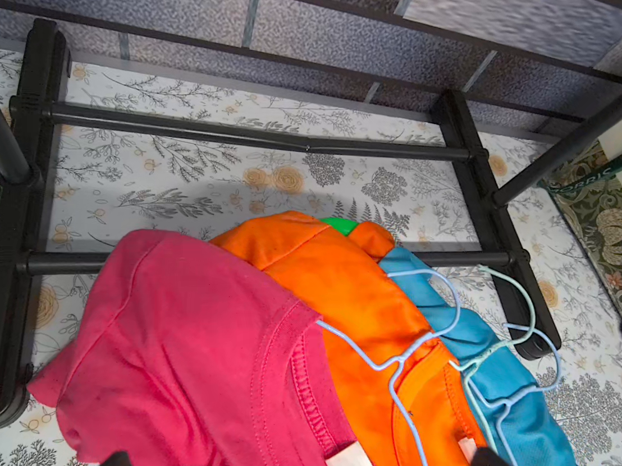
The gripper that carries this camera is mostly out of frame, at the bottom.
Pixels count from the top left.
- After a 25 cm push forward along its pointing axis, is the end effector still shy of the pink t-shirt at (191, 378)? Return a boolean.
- false
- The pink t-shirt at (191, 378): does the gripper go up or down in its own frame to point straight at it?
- down
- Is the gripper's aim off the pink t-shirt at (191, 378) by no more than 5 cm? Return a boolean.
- false
